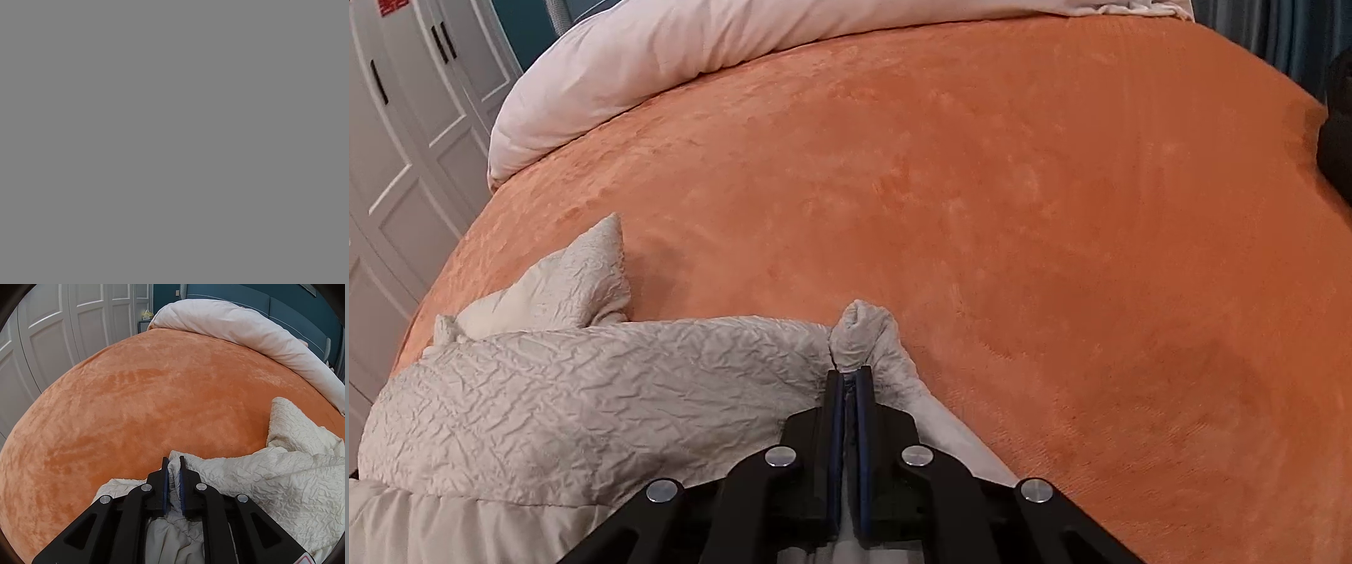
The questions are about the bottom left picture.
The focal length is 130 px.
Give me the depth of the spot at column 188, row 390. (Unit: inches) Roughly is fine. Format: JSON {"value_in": 8}
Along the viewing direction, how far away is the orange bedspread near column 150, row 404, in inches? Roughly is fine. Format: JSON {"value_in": 7}
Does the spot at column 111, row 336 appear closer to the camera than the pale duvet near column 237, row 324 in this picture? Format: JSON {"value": false}
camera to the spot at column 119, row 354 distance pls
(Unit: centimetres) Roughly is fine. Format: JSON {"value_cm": 31}
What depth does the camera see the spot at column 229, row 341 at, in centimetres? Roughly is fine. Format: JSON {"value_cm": 50}
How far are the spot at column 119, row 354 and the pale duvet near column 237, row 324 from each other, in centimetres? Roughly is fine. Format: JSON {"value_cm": 53}
